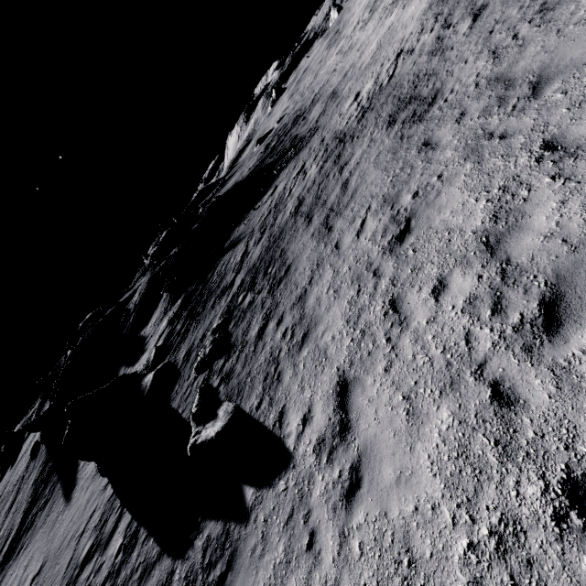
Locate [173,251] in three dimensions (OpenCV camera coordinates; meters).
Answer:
(-13.08, -4.56, 32.06)

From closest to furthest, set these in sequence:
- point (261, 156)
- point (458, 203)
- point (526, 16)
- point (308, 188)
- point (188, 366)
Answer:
point (458, 203), point (526, 16), point (188, 366), point (308, 188), point (261, 156)

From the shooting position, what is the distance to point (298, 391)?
7.68 metres

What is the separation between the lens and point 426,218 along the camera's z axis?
7.26 metres

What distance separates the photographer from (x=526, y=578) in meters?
3.05

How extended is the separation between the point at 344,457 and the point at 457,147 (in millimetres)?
8033

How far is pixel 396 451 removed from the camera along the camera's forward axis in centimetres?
484

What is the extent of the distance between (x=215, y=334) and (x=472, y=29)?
15.8 m

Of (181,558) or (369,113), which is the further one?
(369,113)

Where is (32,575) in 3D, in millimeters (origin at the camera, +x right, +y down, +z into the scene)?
(-14051, 15237, 15805)

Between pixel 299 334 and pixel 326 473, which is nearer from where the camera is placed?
pixel 326 473

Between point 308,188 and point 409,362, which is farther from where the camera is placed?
point 308,188

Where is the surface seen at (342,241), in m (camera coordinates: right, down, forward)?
(1.70, -1.76, 9.99)

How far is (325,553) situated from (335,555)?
0.78 feet

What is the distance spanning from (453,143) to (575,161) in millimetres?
3554

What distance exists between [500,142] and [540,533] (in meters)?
7.19

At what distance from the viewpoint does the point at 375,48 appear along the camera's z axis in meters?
22.2

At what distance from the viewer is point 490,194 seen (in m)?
6.06

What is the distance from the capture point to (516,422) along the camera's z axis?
12.4 ft

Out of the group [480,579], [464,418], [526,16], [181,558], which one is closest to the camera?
[480,579]

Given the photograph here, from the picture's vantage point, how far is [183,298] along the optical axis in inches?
933

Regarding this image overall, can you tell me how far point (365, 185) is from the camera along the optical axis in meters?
10.8

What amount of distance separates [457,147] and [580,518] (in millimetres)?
7898
